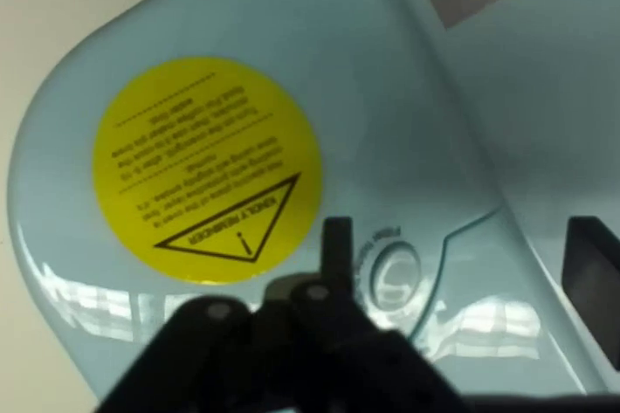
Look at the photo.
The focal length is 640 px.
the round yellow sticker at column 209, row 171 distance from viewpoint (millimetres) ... 176
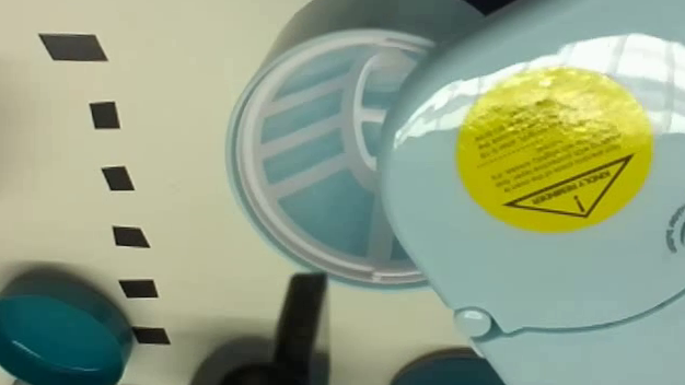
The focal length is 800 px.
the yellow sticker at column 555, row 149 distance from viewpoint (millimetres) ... 268
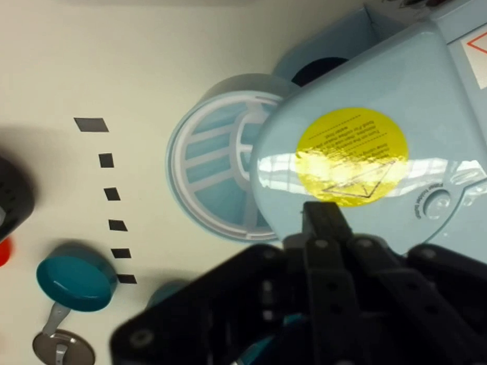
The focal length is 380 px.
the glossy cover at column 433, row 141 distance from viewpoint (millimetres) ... 214
